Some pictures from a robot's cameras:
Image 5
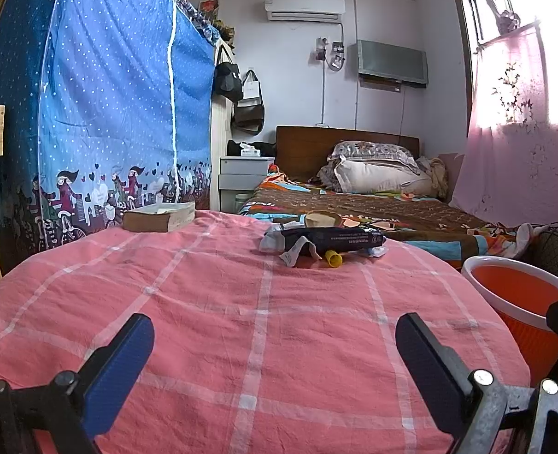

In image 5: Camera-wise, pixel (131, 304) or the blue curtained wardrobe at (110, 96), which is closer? pixel (131, 304)
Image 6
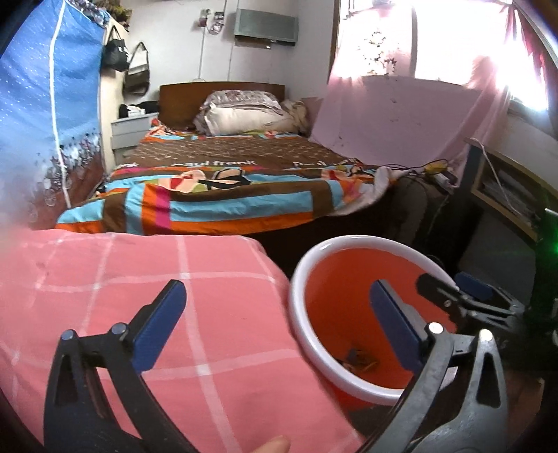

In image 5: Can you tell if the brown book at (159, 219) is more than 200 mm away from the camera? yes
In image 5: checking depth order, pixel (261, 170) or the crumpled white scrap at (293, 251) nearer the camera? the crumpled white scrap at (293, 251)
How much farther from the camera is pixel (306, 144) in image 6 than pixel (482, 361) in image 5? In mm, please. 1272 mm
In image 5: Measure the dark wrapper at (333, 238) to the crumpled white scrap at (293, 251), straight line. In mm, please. 51 mm
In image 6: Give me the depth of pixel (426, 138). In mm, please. 817 mm
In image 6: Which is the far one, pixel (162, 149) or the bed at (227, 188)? pixel (162, 149)
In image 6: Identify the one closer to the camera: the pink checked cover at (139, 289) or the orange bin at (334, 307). the pink checked cover
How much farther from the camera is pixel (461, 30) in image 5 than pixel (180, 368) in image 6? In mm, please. 1361 mm
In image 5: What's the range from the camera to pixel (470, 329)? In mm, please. 217 mm
